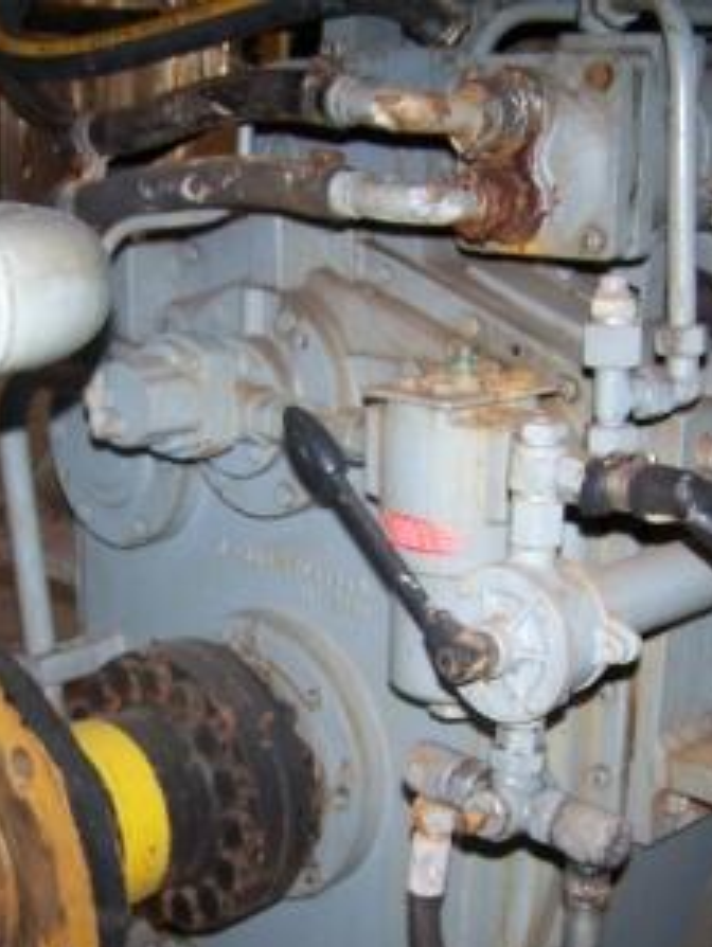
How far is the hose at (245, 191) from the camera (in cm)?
122.1
